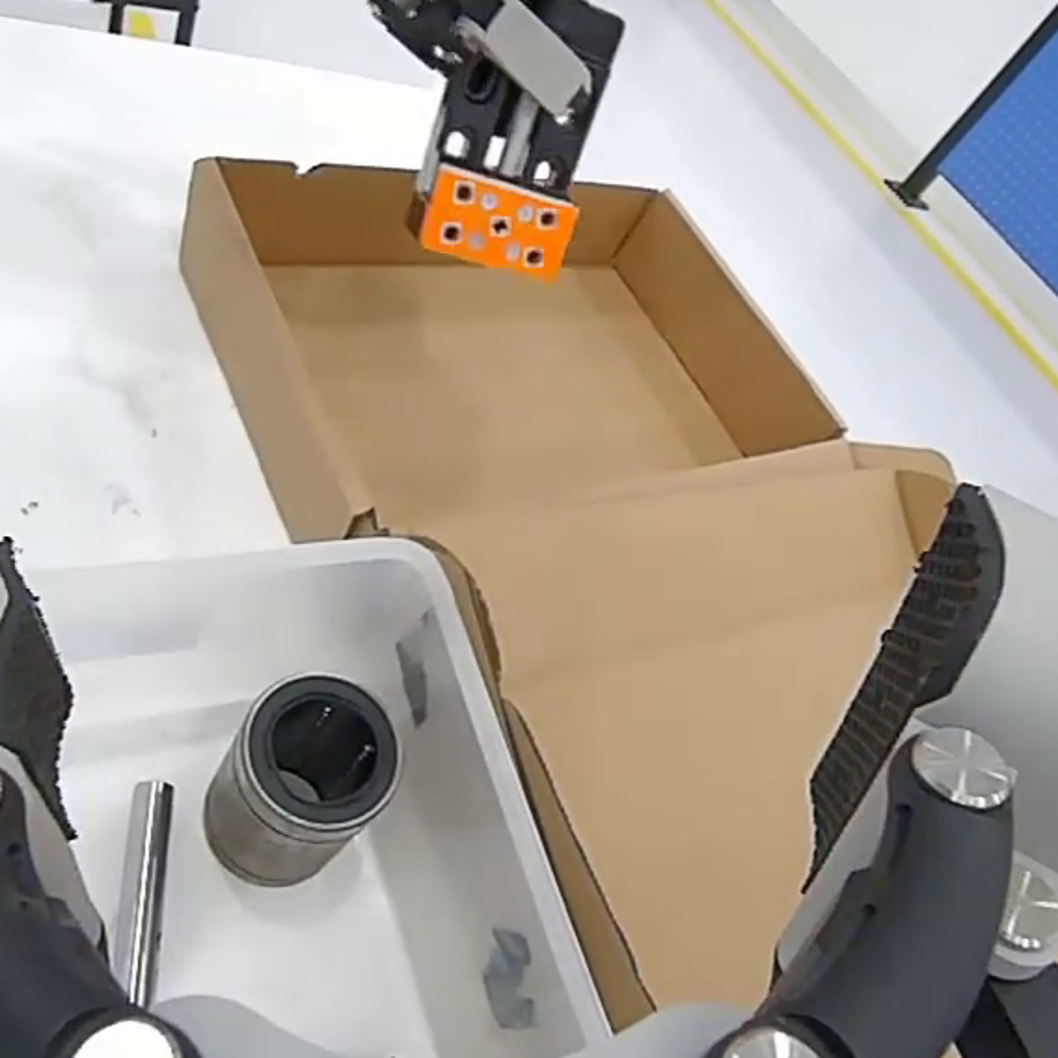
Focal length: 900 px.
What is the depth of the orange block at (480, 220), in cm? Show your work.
True span ≈ 6.3 cm
Edges: (419, 203), (567, 246)
Span in pixels = √((567 - 419)² + (246 - 203)²) = 154 px
Depth = focal length × true span / span in pixels = 900 × 6.3 / 154 = 36.8 cm
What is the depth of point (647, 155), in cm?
240.3
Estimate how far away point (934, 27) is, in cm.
297.9
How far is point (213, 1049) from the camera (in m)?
0.06
